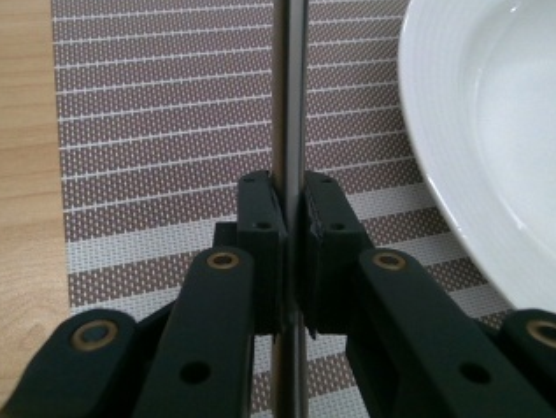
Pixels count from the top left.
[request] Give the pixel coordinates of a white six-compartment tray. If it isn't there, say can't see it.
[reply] can't see it
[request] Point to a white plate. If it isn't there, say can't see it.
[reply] 521,130
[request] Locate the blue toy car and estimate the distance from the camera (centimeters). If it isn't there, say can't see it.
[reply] can't see it
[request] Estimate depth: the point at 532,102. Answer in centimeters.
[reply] 17.9cm
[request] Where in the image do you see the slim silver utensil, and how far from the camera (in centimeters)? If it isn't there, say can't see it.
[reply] 292,88, 8.7cm
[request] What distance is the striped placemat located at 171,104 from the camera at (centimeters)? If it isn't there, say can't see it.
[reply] 15.7cm
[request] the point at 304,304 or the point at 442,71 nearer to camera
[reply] the point at 304,304
